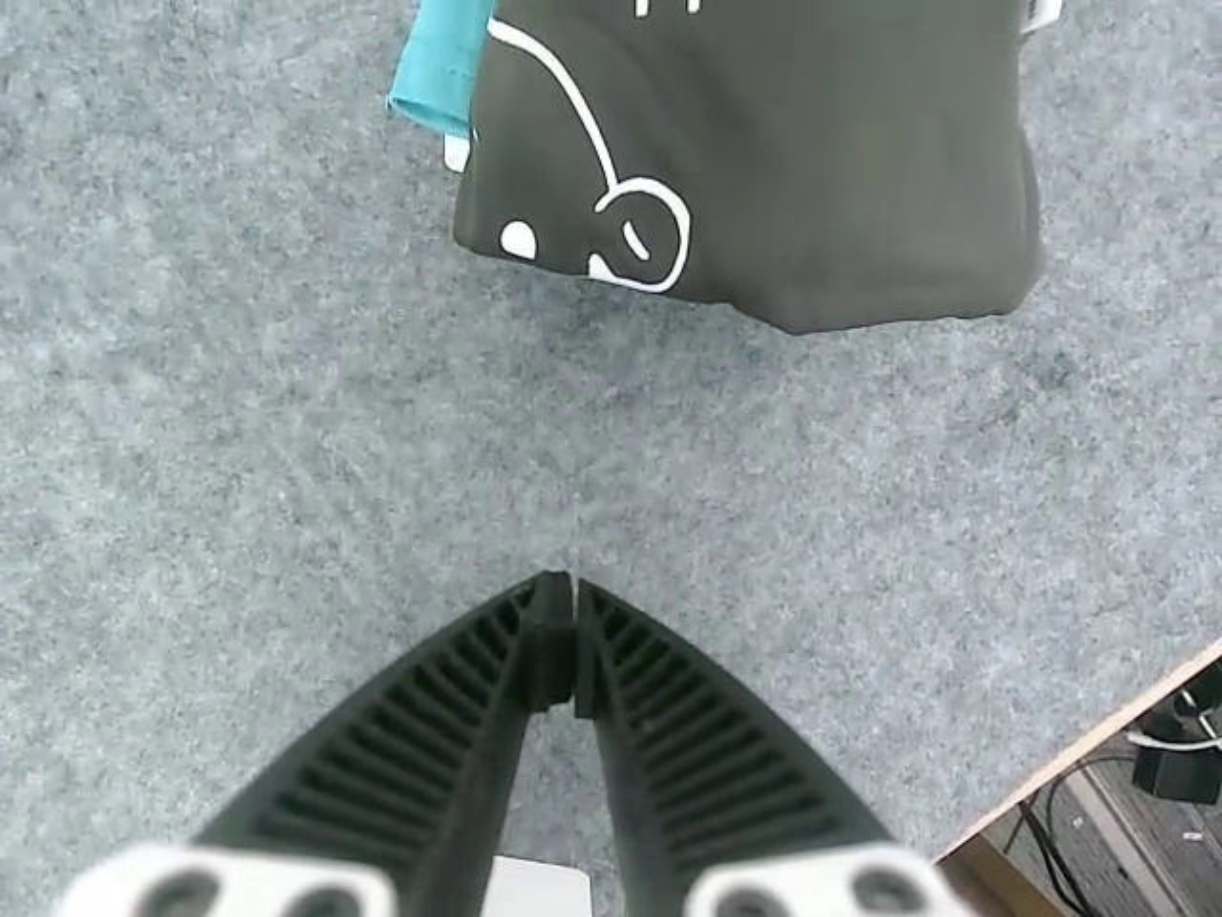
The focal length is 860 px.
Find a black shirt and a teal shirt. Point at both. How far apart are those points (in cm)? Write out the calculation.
Black shirt: pixel (764, 155), depth ≈ 20.9 cm
Teal shirt: pixel (430, 69), depth ≈ 22.8 cm
Difference in the image plane ≈ 9.0 cm
Depth difference = 22.8 - 20.9 = 1.9 cm
Straight-line distance = √(difference in the image plane² + depth difference²) = √(9.0² + 1.9²) = 9.2 cm
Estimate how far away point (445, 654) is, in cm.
11.1
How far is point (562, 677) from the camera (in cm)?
12.6
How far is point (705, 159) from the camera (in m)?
0.212
